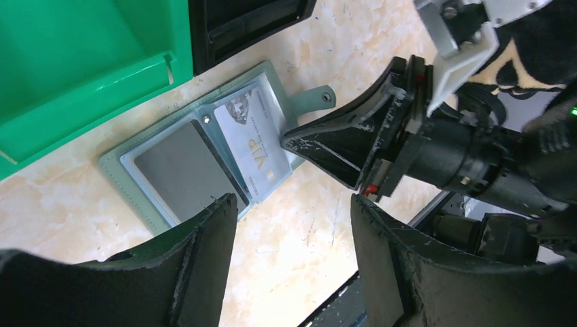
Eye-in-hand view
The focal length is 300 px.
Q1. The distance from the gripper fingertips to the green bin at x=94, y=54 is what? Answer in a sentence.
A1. The gap is 6.1 inches.

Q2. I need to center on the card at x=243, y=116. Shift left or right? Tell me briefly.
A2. Left.

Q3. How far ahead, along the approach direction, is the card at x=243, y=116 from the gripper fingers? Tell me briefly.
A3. Roughly 4.1 inches ahead of the tips.

